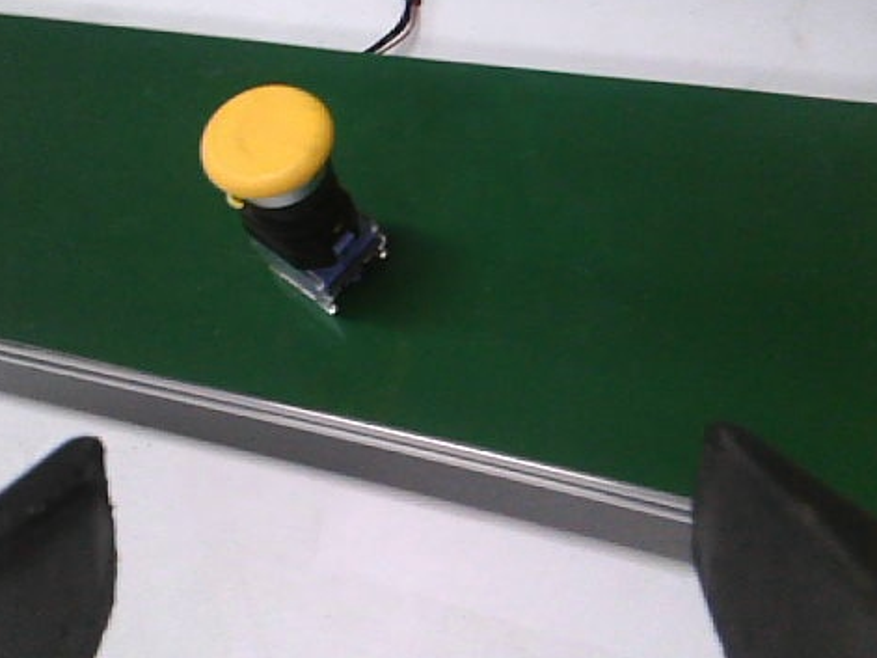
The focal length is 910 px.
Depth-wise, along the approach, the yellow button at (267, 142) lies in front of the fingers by 13 cm.
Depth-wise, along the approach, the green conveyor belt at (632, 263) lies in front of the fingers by 18 cm.
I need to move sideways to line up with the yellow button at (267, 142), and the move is 4 cm left.
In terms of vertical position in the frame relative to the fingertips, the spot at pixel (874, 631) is further down.
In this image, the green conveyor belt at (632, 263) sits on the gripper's right.
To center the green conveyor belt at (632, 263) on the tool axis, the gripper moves 7 cm right and 4 cm down.
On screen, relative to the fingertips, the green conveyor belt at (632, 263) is higher.
